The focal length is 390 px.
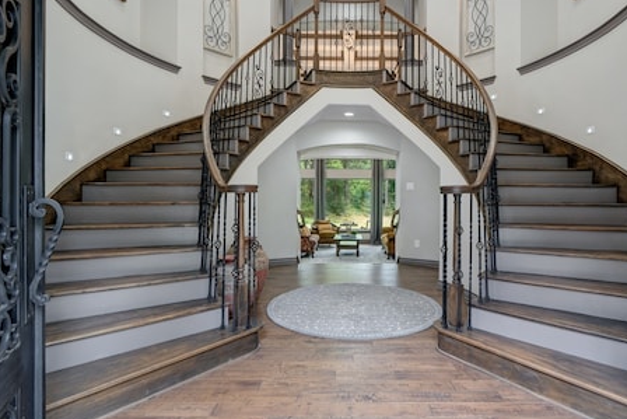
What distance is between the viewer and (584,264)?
8.03 ft

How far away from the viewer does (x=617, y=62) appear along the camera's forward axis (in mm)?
3229

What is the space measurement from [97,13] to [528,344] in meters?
4.88

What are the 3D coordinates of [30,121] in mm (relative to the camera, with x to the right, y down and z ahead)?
(-893, -283, 1329)

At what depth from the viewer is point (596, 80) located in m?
3.52

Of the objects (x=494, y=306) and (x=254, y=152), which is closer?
(x=494, y=306)

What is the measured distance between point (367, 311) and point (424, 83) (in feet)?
12.5

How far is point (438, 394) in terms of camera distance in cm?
211

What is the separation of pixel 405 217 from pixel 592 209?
346 centimetres

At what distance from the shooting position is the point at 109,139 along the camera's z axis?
4151 millimetres

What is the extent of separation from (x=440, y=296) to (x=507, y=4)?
3.93 metres

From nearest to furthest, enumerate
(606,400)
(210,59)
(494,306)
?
(606,400), (494,306), (210,59)

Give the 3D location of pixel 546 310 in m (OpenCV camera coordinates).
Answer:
(1.51, 0.65, 2.37)

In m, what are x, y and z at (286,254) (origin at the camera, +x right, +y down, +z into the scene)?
(-0.43, 0.76, 6.70)

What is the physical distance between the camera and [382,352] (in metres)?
2.72

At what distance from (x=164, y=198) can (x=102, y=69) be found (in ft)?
4.89

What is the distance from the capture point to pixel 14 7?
4.01ft

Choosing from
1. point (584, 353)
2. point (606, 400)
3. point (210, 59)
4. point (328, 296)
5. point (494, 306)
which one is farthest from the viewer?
point (210, 59)

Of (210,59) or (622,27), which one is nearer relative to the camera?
(622,27)

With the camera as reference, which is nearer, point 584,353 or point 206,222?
point 584,353

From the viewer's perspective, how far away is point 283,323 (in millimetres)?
3411

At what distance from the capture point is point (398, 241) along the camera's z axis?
6.58 meters

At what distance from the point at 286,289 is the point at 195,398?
2633mm
